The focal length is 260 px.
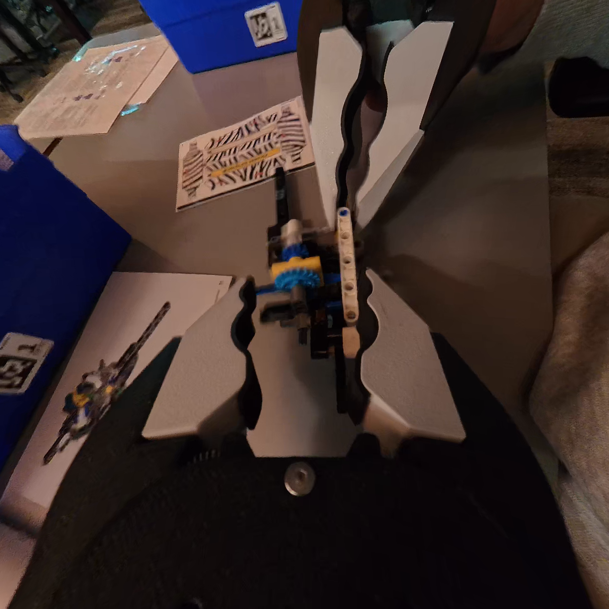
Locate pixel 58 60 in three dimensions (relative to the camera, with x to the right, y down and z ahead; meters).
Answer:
(-2.557, -2.537, 2.659)

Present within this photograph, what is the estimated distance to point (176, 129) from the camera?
30.8 centimetres

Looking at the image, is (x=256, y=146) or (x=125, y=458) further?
(x=256, y=146)

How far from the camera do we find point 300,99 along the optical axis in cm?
26.9

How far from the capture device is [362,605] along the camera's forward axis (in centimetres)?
3.7

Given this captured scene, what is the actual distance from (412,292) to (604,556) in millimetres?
135

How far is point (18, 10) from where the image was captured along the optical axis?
3.00 metres

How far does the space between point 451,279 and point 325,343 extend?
0.315 feet

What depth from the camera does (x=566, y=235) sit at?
0.523 feet

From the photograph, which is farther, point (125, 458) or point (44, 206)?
point (44, 206)

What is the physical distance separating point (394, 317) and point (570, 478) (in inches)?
4.37

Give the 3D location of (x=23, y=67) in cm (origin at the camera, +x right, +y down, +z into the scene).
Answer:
(-309.4, -261.5, 281.8)

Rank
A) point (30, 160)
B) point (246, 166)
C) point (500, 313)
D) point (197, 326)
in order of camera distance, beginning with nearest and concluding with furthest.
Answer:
point (197, 326)
point (500, 313)
point (30, 160)
point (246, 166)

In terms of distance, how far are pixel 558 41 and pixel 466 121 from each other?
5.6 centimetres

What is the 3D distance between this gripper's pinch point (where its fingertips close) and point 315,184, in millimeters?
111

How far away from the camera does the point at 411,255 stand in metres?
0.17

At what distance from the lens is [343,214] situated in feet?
0.50

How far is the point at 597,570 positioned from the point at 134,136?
20.35 inches

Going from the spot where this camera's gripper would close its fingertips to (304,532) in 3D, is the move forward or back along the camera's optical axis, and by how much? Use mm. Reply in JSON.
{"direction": "back", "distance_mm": 109}

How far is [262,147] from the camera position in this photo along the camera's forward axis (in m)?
0.26

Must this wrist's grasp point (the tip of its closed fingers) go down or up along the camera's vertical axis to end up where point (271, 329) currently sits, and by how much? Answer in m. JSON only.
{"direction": "down", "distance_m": 0.032}

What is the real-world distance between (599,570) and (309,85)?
26.0 cm

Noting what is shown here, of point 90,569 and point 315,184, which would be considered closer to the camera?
point 90,569

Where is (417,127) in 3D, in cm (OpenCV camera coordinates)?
(5.7, -8.8, 12.8)

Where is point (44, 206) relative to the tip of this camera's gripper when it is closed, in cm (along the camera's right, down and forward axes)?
(-18.3, -5.4, 2.7)

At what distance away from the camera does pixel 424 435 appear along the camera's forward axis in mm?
62

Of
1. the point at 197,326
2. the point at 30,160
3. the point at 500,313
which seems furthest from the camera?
the point at 30,160
